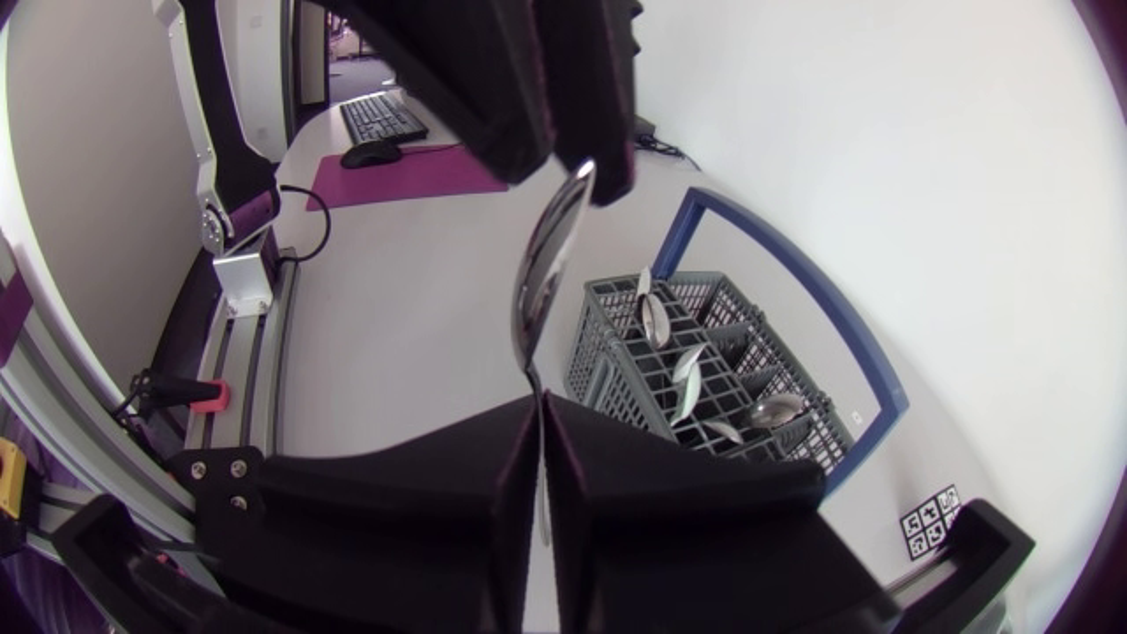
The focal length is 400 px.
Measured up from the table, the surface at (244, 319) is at 4 cm.
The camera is 30 cm above the table.
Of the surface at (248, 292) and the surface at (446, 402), the surface at (446, 402) is lower.
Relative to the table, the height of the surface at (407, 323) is 0 cm.
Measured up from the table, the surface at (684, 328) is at 11 cm.
